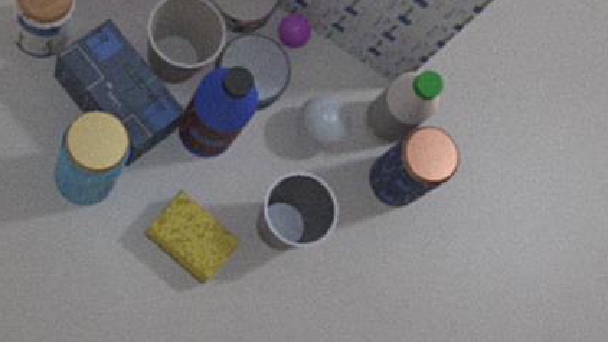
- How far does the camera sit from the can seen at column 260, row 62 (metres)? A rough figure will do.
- That's 1.3 m.
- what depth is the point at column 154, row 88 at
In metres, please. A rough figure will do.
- Maybe 1.2 m.
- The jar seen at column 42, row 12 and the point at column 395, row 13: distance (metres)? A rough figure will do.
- Roughly 0.4 m in a straight line.
